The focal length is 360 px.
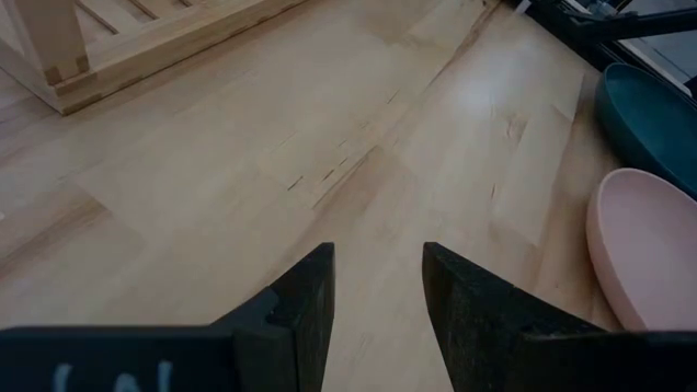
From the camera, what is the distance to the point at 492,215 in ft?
0.82

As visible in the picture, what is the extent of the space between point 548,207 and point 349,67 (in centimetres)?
19.1

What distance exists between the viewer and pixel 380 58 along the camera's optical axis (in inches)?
11.49

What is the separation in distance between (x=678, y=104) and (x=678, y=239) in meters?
0.21

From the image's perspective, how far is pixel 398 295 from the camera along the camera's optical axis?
19.1 cm

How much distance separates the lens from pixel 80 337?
34 millimetres

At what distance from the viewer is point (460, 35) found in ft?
1.21

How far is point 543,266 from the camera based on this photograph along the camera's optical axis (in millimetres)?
244

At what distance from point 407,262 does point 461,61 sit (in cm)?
22.9

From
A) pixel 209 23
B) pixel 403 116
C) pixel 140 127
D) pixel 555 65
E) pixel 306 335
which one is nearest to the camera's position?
pixel 306 335

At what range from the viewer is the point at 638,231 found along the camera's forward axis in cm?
30.7

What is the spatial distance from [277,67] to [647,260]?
0.33 metres

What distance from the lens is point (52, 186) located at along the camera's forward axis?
152 mm

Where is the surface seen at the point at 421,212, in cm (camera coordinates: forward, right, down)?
(22.6, 4.6, 1.1)

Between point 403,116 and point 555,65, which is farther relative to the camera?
point 555,65

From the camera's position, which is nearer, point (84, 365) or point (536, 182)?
point (84, 365)

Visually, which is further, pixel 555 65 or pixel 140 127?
pixel 555 65

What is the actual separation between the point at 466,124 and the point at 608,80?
245 millimetres

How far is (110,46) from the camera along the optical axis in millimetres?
177

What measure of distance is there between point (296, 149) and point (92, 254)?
0.370 ft

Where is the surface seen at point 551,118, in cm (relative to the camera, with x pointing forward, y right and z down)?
(35.3, 20.4, -7.7)

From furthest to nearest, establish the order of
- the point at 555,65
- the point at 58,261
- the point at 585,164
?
1. the point at 555,65
2. the point at 585,164
3. the point at 58,261

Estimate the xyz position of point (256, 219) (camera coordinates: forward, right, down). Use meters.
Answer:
(0.181, -0.046, 0.012)
